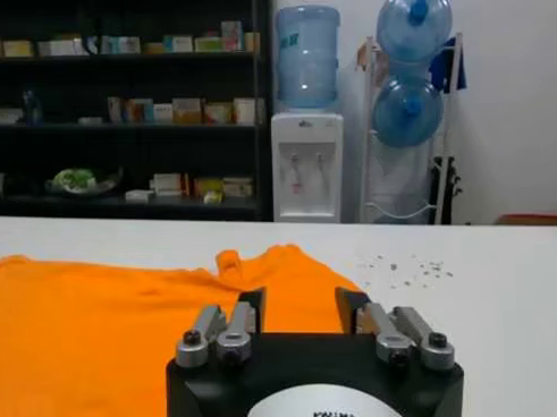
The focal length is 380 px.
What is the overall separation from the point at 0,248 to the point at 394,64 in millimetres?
1456

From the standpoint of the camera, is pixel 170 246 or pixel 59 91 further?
pixel 59 91

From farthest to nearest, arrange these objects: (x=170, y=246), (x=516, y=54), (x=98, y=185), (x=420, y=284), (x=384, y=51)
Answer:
(x=98, y=185)
(x=516, y=54)
(x=384, y=51)
(x=170, y=246)
(x=420, y=284)

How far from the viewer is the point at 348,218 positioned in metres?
2.049

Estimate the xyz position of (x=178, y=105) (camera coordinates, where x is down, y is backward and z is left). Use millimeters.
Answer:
(-508, -1862, 494)

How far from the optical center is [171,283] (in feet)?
1.544

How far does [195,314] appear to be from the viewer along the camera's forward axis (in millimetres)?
409

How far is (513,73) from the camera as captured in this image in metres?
1.721

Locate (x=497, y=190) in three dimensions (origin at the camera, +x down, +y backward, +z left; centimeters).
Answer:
(-9.0, -189.5, -112.5)

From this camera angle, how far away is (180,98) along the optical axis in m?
1.956

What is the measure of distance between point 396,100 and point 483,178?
0.774 meters

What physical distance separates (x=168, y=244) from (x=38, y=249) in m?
0.198

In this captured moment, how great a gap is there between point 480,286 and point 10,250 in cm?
67.0

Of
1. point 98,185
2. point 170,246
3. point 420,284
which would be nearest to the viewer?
point 420,284

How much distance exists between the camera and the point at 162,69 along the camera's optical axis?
192.3 cm

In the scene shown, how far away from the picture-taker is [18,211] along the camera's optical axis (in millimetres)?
2051

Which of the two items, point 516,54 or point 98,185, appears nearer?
point 516,54

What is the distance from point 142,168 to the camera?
208.4 cm

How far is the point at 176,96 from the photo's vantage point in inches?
77.13

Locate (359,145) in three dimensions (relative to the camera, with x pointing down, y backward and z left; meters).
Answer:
(-0.322, -1.916, -0.413)

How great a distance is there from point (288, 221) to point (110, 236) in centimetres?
111.7

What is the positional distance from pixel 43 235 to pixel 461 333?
64.2 cm

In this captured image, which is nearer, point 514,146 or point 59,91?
point 514,146
